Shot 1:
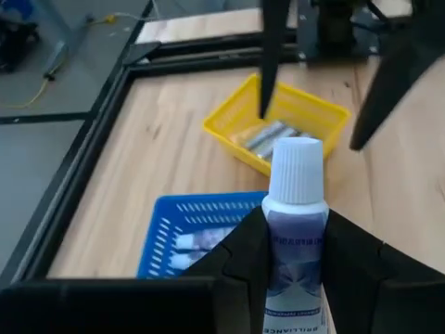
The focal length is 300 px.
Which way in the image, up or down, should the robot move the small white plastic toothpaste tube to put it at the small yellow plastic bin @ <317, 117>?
Up.

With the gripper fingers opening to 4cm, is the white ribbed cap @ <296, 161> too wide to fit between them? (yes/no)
No.

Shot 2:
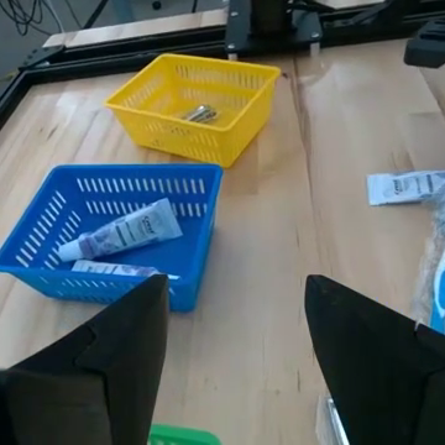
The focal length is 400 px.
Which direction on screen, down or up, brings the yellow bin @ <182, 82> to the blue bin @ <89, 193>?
Down.

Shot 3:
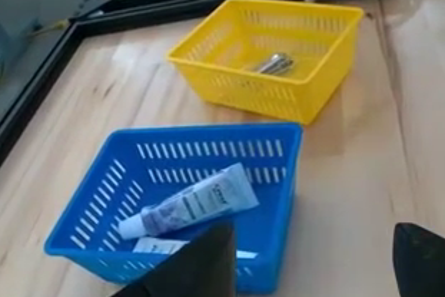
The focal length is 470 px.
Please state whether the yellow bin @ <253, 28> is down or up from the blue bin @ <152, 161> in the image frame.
Up.

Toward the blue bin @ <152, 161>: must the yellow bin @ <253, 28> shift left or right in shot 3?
Left.

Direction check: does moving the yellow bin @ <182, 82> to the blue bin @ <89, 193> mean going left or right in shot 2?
Left.

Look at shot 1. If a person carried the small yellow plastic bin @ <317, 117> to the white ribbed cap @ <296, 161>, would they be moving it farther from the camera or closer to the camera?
Closer.

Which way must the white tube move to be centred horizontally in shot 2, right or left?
Right.

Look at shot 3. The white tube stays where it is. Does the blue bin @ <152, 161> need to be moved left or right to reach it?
Right.

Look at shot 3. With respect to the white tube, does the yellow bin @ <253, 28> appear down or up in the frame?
Up.

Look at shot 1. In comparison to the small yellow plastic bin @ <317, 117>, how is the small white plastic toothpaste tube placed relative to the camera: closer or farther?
Closer.

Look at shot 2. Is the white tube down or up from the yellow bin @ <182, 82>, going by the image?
Down.

